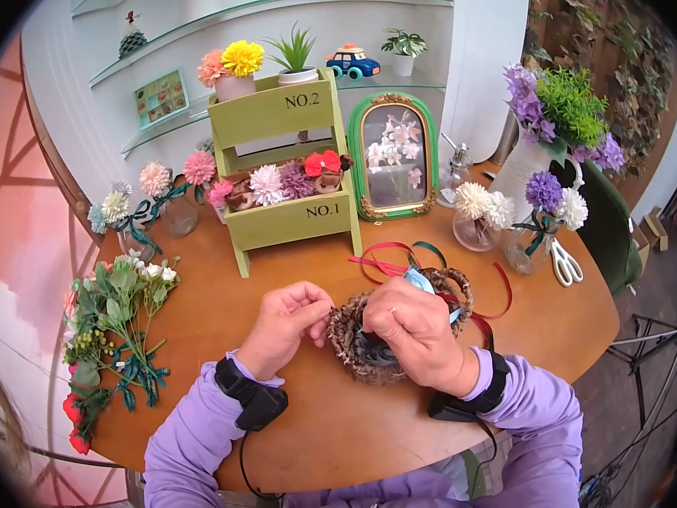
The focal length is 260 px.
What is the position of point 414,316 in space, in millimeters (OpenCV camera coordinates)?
(63, 52, 205)

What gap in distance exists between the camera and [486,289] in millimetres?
397

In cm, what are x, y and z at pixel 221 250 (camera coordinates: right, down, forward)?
(-24.0, -0.7, 49.2)

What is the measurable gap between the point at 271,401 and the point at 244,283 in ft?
0.81

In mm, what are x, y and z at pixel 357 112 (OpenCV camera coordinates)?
(32, -243, 397)

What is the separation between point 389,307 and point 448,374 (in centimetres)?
9.2

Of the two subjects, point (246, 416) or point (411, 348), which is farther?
point (246, 416)

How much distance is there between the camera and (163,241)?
519 millimetres

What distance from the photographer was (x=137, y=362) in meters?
0.33

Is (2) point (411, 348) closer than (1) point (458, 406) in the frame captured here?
Yes

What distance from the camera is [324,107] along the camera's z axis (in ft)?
1.17

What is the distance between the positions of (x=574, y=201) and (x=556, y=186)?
3.8 centimetres

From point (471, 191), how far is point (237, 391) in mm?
437

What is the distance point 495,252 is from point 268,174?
0.42 metres

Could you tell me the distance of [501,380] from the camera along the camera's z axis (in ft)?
0.70

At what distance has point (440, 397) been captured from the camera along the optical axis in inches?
10.12

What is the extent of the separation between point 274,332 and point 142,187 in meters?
0.40

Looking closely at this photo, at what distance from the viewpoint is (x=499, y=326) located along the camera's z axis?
0.35 meters

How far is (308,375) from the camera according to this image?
0.34 m

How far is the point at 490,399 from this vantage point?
20.7 centimetres
